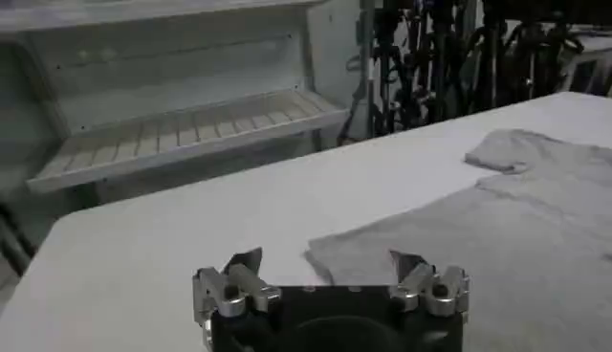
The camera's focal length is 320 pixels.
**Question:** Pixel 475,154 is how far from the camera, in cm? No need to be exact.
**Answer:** 57 centimeters

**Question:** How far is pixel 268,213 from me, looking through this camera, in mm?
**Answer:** 470 millimeters

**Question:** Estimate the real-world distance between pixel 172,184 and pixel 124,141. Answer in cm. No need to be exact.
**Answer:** 31 centimeters

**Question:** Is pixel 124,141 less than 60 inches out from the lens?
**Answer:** yes

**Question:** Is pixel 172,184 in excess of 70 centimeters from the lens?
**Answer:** yes

